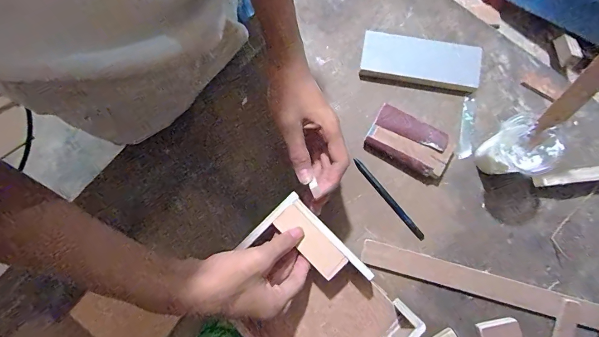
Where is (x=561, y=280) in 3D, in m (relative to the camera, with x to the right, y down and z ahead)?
(0.343, 0.146, 0.443)

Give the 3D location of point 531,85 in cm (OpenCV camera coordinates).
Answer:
(34.0, -12.1, 49.1)

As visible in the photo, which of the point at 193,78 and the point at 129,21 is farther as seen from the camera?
the point at 193,78

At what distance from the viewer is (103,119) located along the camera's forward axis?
16.20 inches

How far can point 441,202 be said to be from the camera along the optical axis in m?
0.47

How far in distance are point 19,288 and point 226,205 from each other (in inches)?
11.19

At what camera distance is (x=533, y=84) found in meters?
0.49

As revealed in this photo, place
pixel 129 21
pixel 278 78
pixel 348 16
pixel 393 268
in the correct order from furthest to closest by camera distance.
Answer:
pixel 348 16 → pixel 393 268 → pixel 278 78 → pixel 129 21

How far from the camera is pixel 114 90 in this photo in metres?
0.38

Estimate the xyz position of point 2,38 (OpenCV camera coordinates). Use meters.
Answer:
(-0.164, -0.072, 0.196)

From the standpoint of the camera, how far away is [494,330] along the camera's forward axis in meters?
0.43

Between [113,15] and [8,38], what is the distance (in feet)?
0.25

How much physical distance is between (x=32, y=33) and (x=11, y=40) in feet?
0.04

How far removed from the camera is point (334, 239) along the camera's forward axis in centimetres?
37.8

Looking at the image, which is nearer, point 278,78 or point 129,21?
point 129,21

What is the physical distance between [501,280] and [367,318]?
19.3 centimetres

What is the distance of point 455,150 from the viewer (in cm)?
48.6

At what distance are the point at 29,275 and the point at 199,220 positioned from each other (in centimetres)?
22.4

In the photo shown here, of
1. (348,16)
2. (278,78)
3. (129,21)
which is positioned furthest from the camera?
(348,16)

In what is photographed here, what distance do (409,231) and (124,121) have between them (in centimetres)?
39.5

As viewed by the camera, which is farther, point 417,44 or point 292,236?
point 417,44

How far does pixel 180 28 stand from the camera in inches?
13.21

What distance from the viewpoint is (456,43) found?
1.655ft
